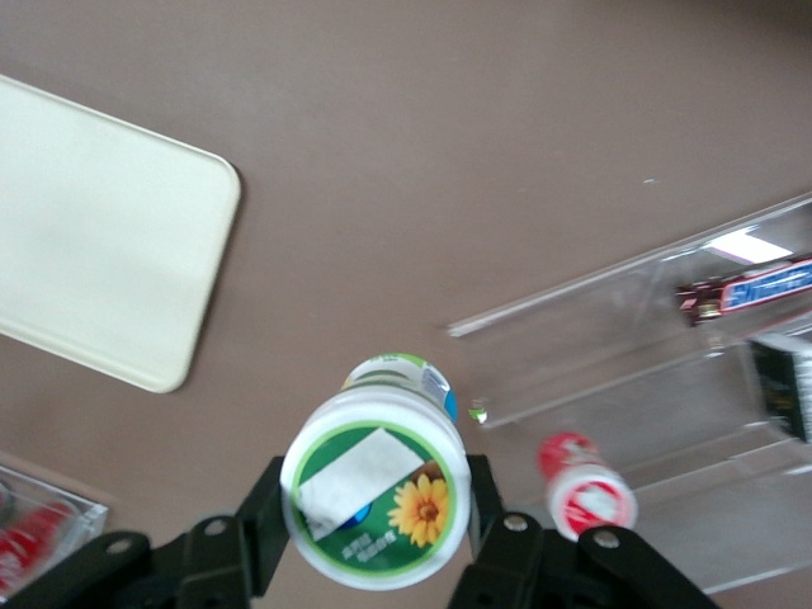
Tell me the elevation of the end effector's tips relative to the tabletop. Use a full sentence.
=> To bring its tips level with the tabletop, the hand must descend 362 mm.
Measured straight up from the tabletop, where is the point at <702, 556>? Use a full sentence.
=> The point at <702, 556> is 21 mm above the tabletop.
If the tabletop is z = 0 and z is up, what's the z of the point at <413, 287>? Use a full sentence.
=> Relative to the tabletop, the height of the point at <413, 287> is 0 mm.
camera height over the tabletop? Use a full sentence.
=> The camera is 508 mm above the tabletop.
